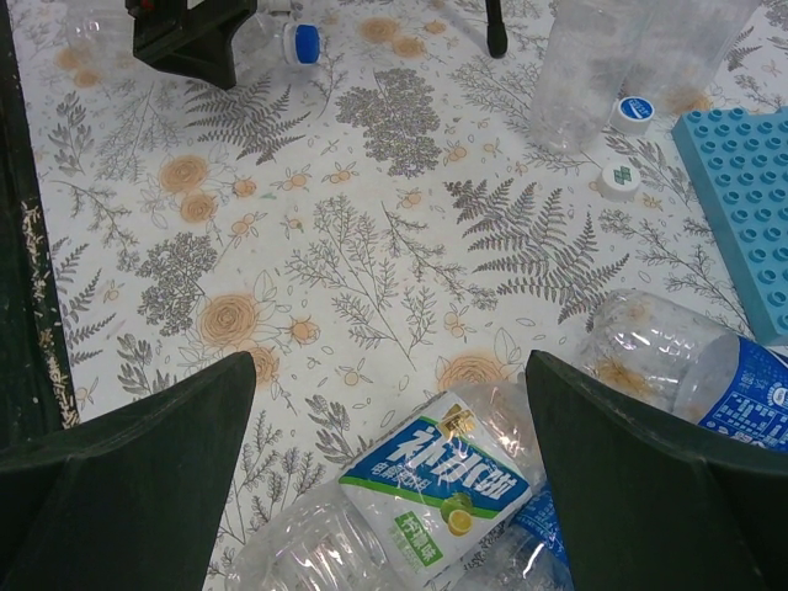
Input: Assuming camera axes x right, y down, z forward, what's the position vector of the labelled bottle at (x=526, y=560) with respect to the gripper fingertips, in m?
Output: [0.059, 0.095, 0.062]
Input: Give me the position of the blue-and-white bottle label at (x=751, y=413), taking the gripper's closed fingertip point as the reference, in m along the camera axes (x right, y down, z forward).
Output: [0.177, 0.036, 0.086]
